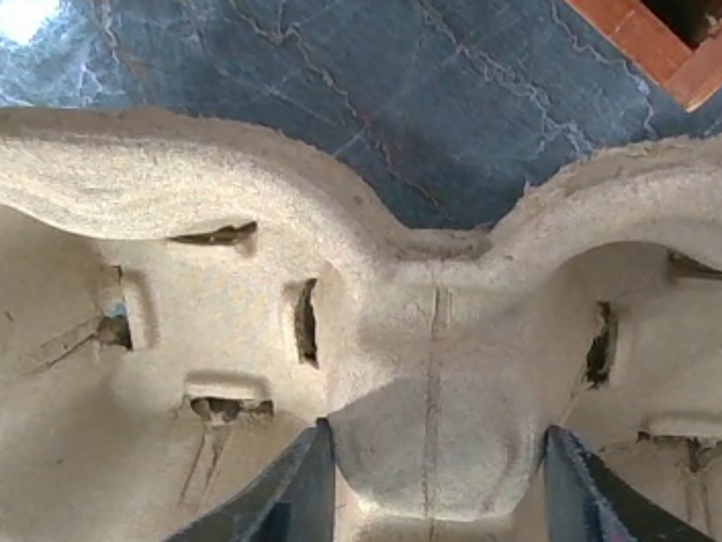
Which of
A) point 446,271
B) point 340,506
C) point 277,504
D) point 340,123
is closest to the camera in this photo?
point 277,504

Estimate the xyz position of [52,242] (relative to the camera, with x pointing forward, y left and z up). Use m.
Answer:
(0.173, 0.063, 0.006)

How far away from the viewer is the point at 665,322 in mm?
162

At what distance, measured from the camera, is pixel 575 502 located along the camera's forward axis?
4.14 inches

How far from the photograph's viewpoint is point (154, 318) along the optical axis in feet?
0.619

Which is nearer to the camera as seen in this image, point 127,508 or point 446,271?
point 446,271

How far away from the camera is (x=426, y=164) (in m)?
0.176

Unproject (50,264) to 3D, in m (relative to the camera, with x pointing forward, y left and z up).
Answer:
(0.174, 0.064, 0.001)

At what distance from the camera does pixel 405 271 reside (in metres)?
0.130

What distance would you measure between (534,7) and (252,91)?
2.41 inches

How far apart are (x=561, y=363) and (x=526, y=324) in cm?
2.1

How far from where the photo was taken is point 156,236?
0.140 m

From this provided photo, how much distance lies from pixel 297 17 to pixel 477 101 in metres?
0.040

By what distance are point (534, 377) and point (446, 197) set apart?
55mm

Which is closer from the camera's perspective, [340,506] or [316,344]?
[340,506]

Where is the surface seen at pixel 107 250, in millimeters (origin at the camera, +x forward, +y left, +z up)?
(183, 55, 4)

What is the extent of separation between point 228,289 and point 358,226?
0.198 feet

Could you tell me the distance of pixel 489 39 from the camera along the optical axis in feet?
0.535

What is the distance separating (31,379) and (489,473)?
98 millimetres

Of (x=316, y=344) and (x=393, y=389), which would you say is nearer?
(x=393, y=389)

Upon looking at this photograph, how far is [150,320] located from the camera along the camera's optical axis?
0.617ft

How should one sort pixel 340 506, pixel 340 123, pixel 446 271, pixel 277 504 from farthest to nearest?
1. pixel 340 123
2. pixel 340 506
3. pixel 446 271
4. pixel 277 504

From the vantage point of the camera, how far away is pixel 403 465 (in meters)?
0.140
